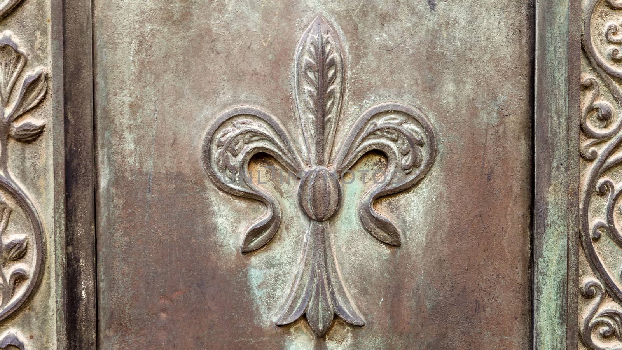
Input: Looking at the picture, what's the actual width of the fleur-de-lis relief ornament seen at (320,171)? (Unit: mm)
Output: 172 mm
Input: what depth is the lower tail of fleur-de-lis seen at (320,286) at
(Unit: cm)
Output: 65.0 cm
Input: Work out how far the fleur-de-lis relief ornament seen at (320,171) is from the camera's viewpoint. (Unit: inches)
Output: 25.5 in
